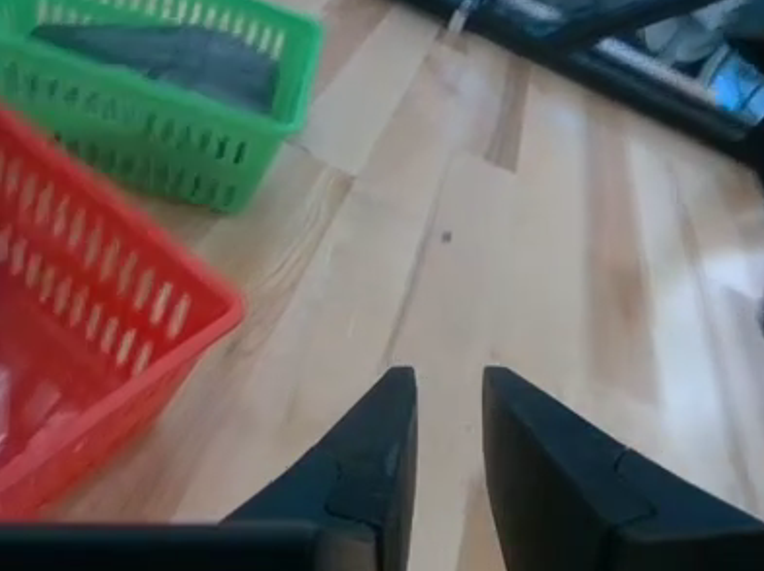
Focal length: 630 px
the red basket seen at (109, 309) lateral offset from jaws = left by 3.9 in
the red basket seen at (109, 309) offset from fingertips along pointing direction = 3.2 in
